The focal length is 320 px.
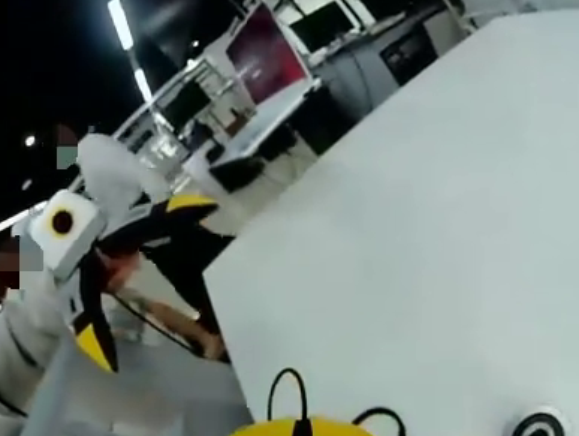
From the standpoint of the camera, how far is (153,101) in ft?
16.955

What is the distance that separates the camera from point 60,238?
0.233 meters

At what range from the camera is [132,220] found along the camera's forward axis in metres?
0.275

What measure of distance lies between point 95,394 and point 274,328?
20.1 centimetres

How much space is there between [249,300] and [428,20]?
2.296 m

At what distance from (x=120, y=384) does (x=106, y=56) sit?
14.259ft

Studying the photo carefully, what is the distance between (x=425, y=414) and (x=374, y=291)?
0.129 meters

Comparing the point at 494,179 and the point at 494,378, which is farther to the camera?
the point at 494,179

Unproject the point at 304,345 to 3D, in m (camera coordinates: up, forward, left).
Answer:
(-0.120, 0.281, -0.014)

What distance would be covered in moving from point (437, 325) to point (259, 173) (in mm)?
4049

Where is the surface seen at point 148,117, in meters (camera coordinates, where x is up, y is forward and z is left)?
(1.921, 5.242, 2.575)

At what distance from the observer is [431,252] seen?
265 mm

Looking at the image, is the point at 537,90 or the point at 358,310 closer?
the point at 358,310

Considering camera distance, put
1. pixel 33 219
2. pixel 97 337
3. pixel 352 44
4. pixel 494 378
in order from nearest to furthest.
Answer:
pixel 494 378
pixel 97 337
pixel 33 219
pixel 352 44

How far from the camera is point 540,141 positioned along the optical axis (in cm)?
26.2

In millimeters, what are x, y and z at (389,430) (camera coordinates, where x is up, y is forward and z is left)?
(-138, 166, -67)

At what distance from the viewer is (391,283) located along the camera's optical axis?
0.881 feet

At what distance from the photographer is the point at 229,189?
4175 mm

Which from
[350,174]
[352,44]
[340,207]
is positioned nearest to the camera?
[340,207]

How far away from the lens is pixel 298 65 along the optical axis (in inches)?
25.25

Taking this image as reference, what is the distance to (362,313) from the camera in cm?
26.4

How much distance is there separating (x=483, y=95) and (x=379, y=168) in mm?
224
